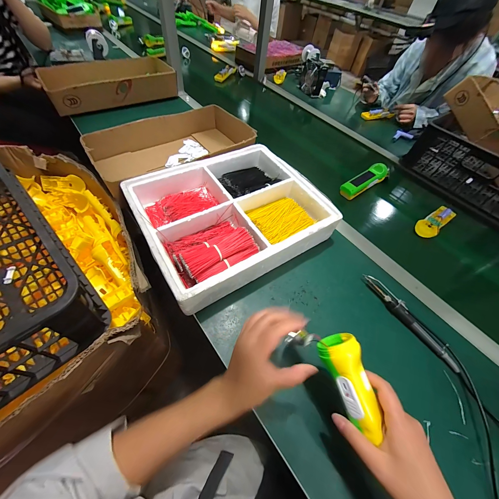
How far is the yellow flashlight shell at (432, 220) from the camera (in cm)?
59.3
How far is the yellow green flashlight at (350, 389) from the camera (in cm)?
27.4
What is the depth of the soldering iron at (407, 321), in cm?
42.8
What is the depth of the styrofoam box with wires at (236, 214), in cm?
49.4
